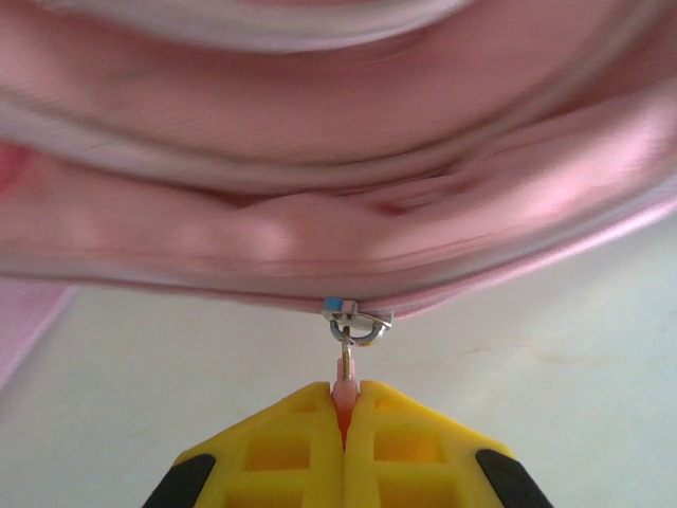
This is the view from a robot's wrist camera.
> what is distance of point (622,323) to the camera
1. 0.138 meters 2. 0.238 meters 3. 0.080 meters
1
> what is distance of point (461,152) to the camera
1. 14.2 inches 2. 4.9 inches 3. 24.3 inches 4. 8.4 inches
2
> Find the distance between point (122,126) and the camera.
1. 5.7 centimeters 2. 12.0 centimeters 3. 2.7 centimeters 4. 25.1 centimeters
2
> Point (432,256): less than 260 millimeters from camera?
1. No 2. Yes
2
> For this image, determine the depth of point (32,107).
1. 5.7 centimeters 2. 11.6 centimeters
2
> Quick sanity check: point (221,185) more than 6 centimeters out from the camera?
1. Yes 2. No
1
